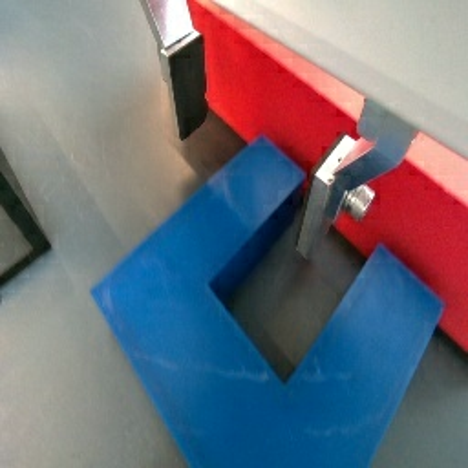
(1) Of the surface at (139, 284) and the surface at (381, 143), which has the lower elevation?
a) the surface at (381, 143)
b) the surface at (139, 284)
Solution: b
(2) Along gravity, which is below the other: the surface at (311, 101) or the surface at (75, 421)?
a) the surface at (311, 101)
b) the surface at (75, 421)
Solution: b
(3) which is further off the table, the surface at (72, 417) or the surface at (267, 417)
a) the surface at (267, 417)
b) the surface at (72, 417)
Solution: a
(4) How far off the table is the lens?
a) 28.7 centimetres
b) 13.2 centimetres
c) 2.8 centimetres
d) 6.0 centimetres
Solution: b
